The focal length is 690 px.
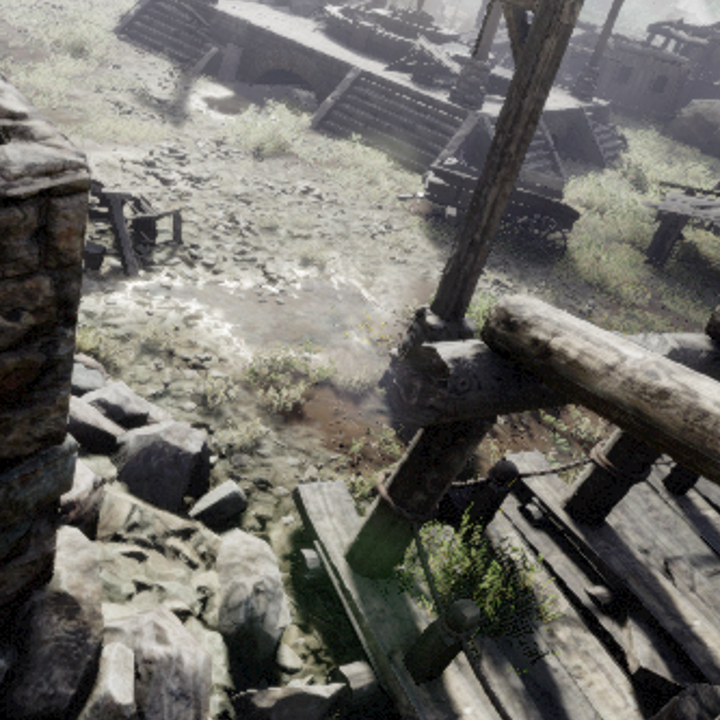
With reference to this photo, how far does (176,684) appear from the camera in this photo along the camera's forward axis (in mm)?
4324

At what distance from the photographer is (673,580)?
6.64m

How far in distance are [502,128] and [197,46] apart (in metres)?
16.0

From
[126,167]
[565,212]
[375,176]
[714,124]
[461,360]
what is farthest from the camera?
[714,124]

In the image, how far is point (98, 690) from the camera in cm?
397

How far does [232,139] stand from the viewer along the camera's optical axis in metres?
14.7

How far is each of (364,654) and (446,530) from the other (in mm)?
1555

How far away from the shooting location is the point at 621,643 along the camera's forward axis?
598 cm

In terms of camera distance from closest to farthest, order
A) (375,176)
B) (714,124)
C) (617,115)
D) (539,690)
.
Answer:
(539,690) → (375,176) → (714,124) → (617,115)

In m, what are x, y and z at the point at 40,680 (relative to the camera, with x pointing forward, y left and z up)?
(3.93, 1.65, -1.61)

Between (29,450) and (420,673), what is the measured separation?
3.03m

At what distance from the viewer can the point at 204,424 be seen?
720 cm

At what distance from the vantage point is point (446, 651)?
4.83 metres

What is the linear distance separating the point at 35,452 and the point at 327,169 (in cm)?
1207

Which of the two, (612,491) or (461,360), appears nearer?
(461,360)

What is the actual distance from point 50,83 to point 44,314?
13858 millimetres

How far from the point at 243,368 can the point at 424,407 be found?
3924 millimetres

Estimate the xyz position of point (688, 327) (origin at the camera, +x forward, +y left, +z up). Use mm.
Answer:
(12724, -6102, 674)

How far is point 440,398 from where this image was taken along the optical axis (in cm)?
433

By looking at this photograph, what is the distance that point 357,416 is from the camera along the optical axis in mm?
7971

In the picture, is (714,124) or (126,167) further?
(714,124)

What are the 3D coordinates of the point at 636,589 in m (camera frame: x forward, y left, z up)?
(6.30, -2.40, -1.92)
